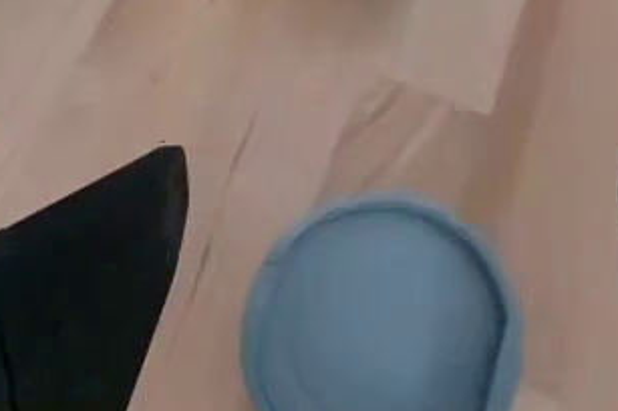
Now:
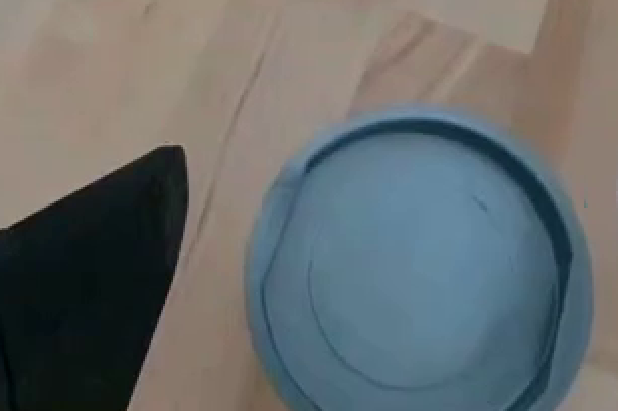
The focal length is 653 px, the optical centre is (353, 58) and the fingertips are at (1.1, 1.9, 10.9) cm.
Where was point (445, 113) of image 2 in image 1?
[410, 195]
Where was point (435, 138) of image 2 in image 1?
[401, 216]
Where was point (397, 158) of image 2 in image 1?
[369, 235]
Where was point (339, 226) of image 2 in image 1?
[320, 292]
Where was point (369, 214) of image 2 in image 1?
[344, 281]
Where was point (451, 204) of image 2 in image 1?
[412, 272]
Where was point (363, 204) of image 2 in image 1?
[340, 273]
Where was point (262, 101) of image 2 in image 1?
[254, 157]
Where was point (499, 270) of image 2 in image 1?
[446, 322]
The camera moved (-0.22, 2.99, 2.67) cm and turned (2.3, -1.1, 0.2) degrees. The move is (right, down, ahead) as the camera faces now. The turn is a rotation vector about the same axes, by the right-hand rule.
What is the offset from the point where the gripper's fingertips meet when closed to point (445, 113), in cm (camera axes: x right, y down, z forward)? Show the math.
Same point in image 1: (410, 195)
Lens distortion: small
Without the rotation = (410, 195) rotated by (-2.3, 1.1, -0.2) degrees = (424, 223)
Parallax in y = 223 - 113 = 110 px
Pixels from centre = 223 - 58 = 165 px
Depth = (focal length * move down - pixels from centre * move ahead) / parallax = (653 * 2.99 - 165 * 2.67) / 110 = (1952.47 - 440.55) / 110 = 1511.92 / 110 = 13.7 cm
Right of the camera = (x - centre x) * depth / focal length = (445 - 353) * 13.7 / 653 = 1.9 cm
Down from the camera = (y - centre y) * depth / focal length = (113 - 58) * 13.7 / 653 = 1.2 cm
From the fingertips = (right, down, depth) - fingertips = (1.9, 1.2, 13.7) - (1.1, 1.9, 10.9) = (0.8, -0.7, 2.8) cm
Would the fingertips close on that exact spot? no
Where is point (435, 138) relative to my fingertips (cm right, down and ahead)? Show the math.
Same point in image 1: (401, 216)
Lens distortion: small
Without the rotation = (401, 216) rotated by (-2.3, 1.1, -0.2) degrees = (415, 244)
Parallax in y = 244 - 138 = 106 px
Pixels from centre = 244 - 58 = 186 px
Depth = (focal length * move down - pixels from centre * move ahead) / parallax = (653 * 2.99 - 186 * 2.67) / 106 = (1952.47 - 496.62) / 106 = 1455.85 / 106 = 13.7 cm
Right of the camera = (x - centre x) * depth / focal length = (435 - 353) * 13.7 / 653 = 1.7 cm
Down from the camera = (y - centre y) * depth / focal length = (138 - 58) * 13.7 / 653 = 1.7 cm
From the fingertips = (right, down, depth) - fingertips = (1.7, 1.7, 13.7) - (1.1, 1.9, 10.9) = (0.6, -0.2, 2.8) cm
Would the fingertips close on that exact spot? no
